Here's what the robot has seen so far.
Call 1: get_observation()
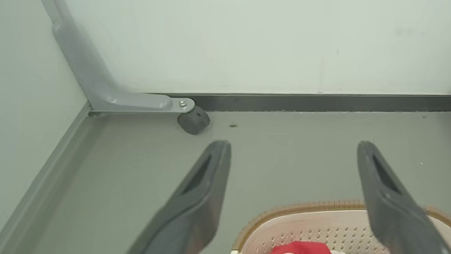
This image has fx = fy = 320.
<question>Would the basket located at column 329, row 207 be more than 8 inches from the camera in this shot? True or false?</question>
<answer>True.</answer>
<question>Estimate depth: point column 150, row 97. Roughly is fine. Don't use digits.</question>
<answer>Twenty-eight inches.</answer>
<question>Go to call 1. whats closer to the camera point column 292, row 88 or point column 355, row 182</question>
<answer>Point column 355, row 182.</answer>
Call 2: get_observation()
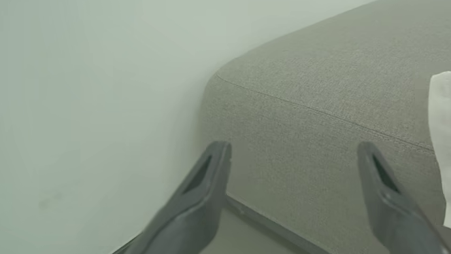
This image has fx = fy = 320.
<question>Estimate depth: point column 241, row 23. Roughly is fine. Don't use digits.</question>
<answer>Twenty-six inches.</answer>
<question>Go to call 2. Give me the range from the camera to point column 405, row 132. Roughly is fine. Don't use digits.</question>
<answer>Thirteen inches.</answer>
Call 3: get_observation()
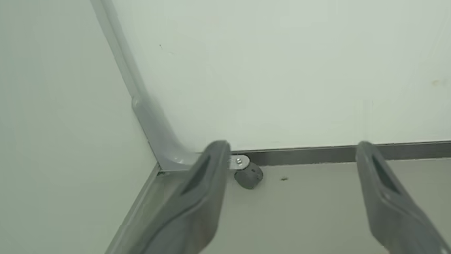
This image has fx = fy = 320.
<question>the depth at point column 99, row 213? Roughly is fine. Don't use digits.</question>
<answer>Twenty-three inches.</answer>
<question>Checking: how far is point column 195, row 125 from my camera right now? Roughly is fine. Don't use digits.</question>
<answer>Thirty inches.</answer>
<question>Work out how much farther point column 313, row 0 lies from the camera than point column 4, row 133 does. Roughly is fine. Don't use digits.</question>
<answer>Four inches.</answer>
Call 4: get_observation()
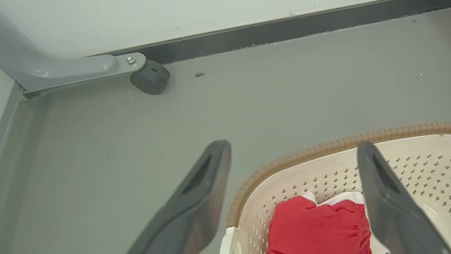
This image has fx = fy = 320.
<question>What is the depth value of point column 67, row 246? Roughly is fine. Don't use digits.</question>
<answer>Nineteen inches.</answer>
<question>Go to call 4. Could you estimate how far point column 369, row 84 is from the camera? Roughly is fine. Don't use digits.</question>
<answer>Twenty-one inches.</answer>
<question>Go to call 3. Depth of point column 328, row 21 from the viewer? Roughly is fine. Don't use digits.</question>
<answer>Twenty-two inches.</answer>
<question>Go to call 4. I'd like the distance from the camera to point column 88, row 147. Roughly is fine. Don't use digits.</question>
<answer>Twenty-three inches.</answer>
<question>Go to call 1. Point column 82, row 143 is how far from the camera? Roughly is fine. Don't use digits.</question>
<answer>Twenty-eight inches.</answer>
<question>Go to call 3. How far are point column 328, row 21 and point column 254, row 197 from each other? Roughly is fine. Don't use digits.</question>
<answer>Sixteen inches.</answer>
